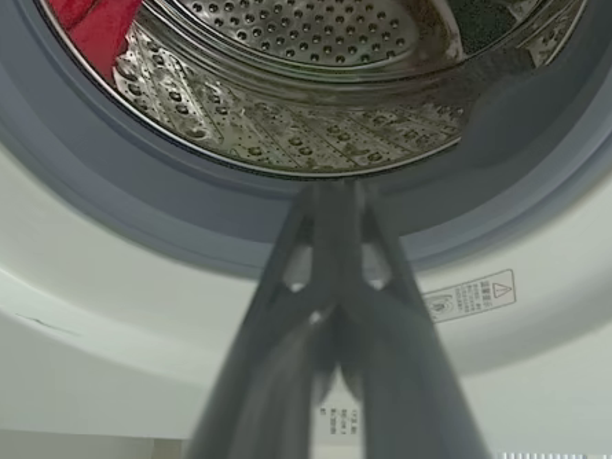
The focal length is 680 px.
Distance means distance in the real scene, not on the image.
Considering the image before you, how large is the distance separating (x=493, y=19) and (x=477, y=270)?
1.241ft

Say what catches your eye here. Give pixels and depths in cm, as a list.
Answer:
- perforated steel drum (297, 3): 69.5 cm

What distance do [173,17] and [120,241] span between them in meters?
0.390

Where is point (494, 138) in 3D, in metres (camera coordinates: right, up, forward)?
(0.104, 0.050, 0.365)

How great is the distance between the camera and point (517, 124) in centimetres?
35.3

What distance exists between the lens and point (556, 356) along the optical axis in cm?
38.3

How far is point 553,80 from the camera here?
33.4cm

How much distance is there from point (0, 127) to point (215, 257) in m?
0.128

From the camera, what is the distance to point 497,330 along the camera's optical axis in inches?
15.60

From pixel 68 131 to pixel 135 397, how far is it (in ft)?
0.579

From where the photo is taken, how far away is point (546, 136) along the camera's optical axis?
1.075 ft

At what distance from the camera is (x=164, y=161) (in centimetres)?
40.5

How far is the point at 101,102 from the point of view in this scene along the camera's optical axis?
0.399 m

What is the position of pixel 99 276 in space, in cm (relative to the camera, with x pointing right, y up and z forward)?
(-12.0, -2.7, 40.4)

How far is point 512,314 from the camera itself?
15.34 inches
